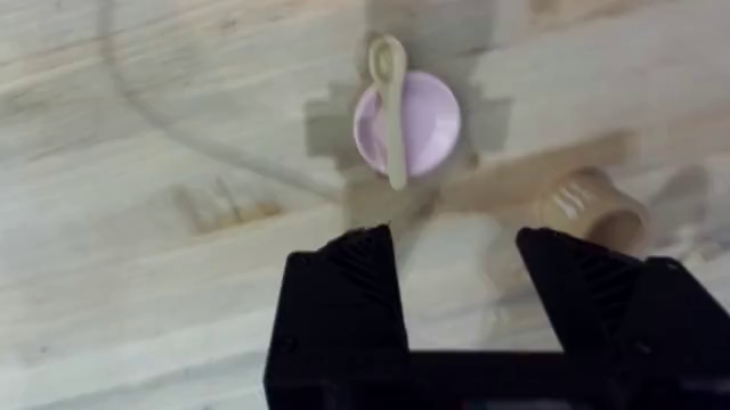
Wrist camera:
Say which is nearer to the lens: the surface at (392, 228) or the spoon at pixel (390, 105). Answer: The spoon at pixel (390, 105)
I'm checking: the pink plate at pixel (407, 123) further than 16 centimetres from the camera? Answer: Yes
If you measured from the camera, would the surface at (140, 147) or the surface at (221, 384) be closer? Answer: The surface at (140, 147)
Can you estimate how far the spoon at pixel (390, 105) is from the pink plate at pixel (407, 123)? Answer: 2.6 centimetres
Work out how far the surface at (57, 42) is from the camera's viewpoint. Answer: 26.6 centimetres
Is the surface at (155, 297) or is the surface at (578, 78) the farther one from the camera? Answer: The surface at (155, 297)
